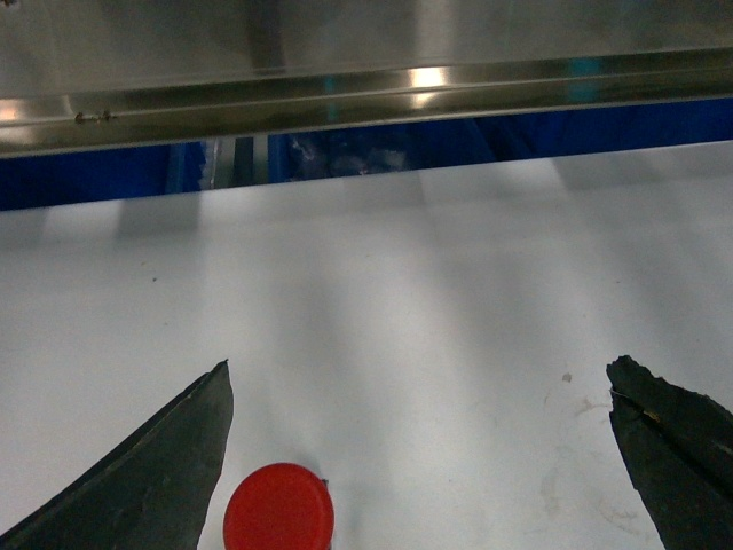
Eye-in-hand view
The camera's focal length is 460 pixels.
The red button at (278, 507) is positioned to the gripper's left.
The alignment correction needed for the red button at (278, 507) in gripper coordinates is 4 centimeters left and 7 centimeters down.
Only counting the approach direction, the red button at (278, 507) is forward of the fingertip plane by 2 centimeters.
